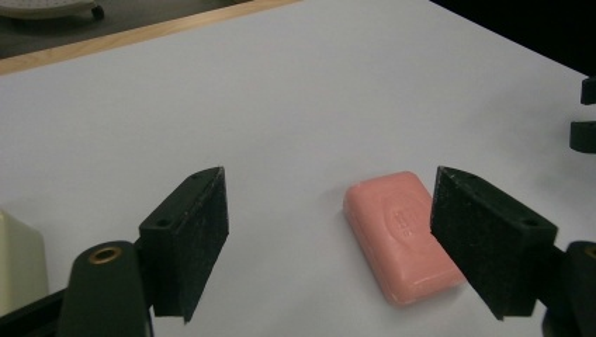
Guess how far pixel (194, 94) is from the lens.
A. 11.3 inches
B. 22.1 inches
A
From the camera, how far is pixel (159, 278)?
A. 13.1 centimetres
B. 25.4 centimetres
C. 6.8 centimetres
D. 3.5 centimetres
C
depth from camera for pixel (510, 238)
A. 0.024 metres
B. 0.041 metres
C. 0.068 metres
C
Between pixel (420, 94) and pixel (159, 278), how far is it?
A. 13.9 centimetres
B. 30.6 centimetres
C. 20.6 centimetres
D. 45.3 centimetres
B
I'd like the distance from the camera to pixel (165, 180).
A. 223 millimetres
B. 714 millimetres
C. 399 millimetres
A
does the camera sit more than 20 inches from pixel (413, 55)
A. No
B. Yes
A
